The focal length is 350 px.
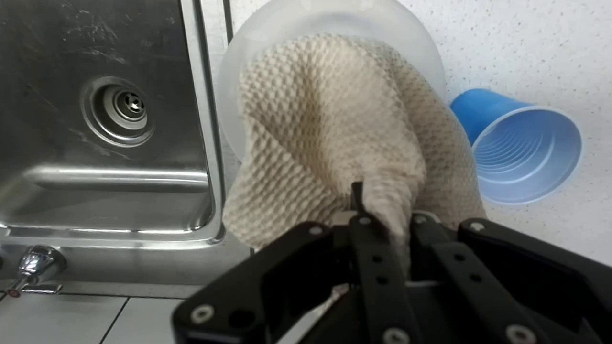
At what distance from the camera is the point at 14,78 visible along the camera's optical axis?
1.631 ft

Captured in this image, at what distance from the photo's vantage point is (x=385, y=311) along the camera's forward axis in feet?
0.254

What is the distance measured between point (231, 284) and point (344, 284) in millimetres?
49

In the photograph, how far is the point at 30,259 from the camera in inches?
18.16

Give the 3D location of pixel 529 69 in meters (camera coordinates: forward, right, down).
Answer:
(0.366, 0.231, -0.107)

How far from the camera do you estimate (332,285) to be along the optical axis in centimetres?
12.8

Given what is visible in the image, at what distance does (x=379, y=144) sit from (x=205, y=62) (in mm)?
312

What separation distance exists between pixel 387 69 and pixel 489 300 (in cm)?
11.3

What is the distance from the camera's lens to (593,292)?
3.62 inches

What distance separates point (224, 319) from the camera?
0.085 metres

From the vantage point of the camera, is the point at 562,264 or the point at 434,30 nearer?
the point at 562,264

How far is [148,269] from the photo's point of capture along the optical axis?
483 mm

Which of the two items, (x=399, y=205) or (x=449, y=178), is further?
(x=449, y=178)

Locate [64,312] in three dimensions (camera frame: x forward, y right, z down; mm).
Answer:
(480, -333, 191)

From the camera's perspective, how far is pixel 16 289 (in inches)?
17.71

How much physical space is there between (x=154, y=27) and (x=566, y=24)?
0.460m

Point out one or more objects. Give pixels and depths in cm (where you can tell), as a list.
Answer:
- blue cup [525,152]: 31.9 cm
- translucent plastic bowl [234,86]

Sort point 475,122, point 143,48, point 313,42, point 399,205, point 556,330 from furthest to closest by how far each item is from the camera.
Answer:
1. point 143,48
2. point 475,122
3. point 313,42
4. point 399,205
5. point 556,330
